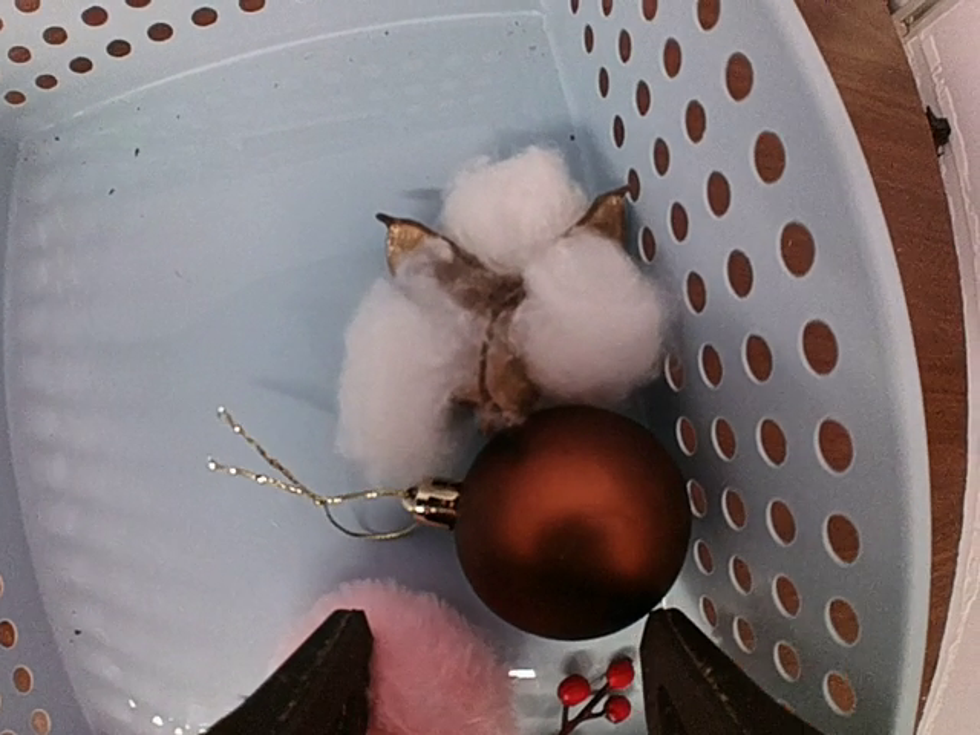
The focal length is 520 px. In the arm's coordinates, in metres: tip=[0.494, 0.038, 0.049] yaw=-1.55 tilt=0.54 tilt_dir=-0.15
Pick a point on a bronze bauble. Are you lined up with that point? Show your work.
Bronze bauble: at (573, 521)
Spot straight below the gripper: (504, 636)
Error right in the picture ≈ 0.012 m
Error up in the picture ≈ 0.026 m
Picture right, in the arm's axes = (cos(yaw), sin(yaw)) = (cos(-1.55), sin(-1.55)) = (0.021, -1.000)
Picture up, in the arm's axes = (-sin(yaw), cos(yaw)) = (1.000, 0.021)
Move = error right · picture right + error up · picture up = 0.012 · (0.021, -1.000) + 0.026 · (1.000, 0.021) = (0.026, -0.011) m
Target = tip + move = (0.494, 0.038) + (0.026, -0.011) = (0.520, 0.027) m
Distance to move = √(0.026² + (-0.011)²) = 0.028 m
Lined up (within 0.02 m)? 0.028 ≥ 0.02, so no
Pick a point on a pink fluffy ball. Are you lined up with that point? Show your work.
Pink fluffy ball: at (440, 682)
Spot straight below the gripper: (504, 636)
Error right in the picture ≈ -0.013 m
Error up in the picture ≈ -0.009 m
Picture right, in the arm's axes = (cos(yaw), sin(yaw)) = (cos(-1.55), sin(-1.55)) = (0.021, -1.000)
Picture up, in the arm's axes = (-sin(yaw), cos(yaw)) = (1.000, 0.021)
Move = error right · picture right + error up · picture up = -0.013 · (0.021, -1.000) + (-0.009) · (1.000, 0.021) = (-0.009, 0.013) m
Target = tip + move = (0.494, 0.038) + (-0.009, 0.013) = (0.485, 0.051) m
Distance to move = √((-0.009)² + 0.013²) = 0.016 m
Lined up (within 0.02 m)? 0.016 < 0.02, so yes
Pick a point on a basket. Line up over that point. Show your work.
Basket: at (202, 152)
Spot straight below the gripper: (504, 636)
Error right in the picture ≈ -0.084 m
Error up in the picture ≈ 0.121 m
Picture right, in the arm's axes = (cos(yaw), sin(yaw)) = (cos(-1.55), sin(-1.55)) = (0.021, -1.000)
Picture up, in the arm's axes = (-sin(yaw), cos(yaw)) = (1.000, 0.021)
Move = error right · picture right + error up · picture up = -0.084 · (0.021, -1.000) + 0.121 · (1.000, 0.021) = (0.119, 0.087) m
Target = tip + move = (0.494, 0.038) + (0.119, 0.087) = (0.613, 0.125) m
Distance to move = √(0.119² + 0.087²) = 0.147 m
Lined up already (within 0.02 m)? 0.147 ≥ 0.02, so no
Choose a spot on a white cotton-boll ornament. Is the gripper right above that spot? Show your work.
White cotton-boll ornament: at (590, 322)
Spot straight below the gripper: (504, 636)
Error right in the picture ≈ 0.016 m
Error up in the picture ≈ 0.062 m
Picture right, in the arm's axes = (cos(yaw), sin(yaw)) = (cos(-1.55), sin(-1.55)) = (0.021, -1.000)
Picture up, in the arm's axes = (-sin(yaw), cos(yaw)) = (1.000, 0.021)
Move = error right · picture right + error up · picture up = 0.016 · (0.021, -1.000) + 0.062 · (1.000, 0.021) = (0.062, -0.015) m
Target = tip + move = (0.494, 0.038) + (0.062, -0.015) = (0.556, 0.023) m
Distance to move = √(0.062² + (-0.015)²) = 0.064 m
Lined up (within 0.02 m)? 0.064 ≥ 0.02, so no
